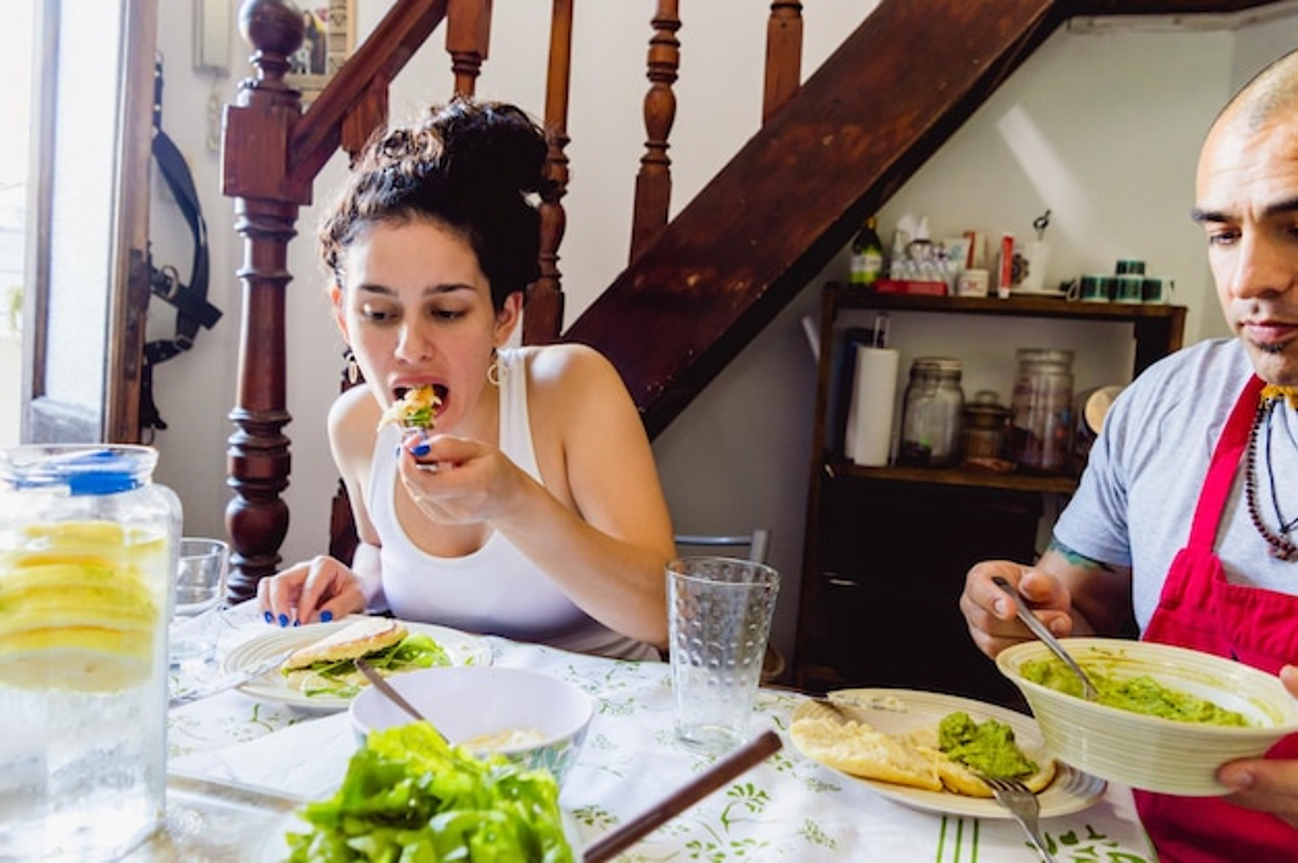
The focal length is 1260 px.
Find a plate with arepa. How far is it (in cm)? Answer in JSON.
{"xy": [911, 756], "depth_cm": 85.4}
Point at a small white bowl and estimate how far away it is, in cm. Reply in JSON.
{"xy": [488, 710], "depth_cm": 85.3}
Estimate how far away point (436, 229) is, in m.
1.235
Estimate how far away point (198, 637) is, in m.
1.038
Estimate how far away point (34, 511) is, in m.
0.694
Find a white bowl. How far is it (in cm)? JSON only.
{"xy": [1155, 735], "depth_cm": 78.4}
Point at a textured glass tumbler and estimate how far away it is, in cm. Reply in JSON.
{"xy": [718, 646], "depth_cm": 89.9}
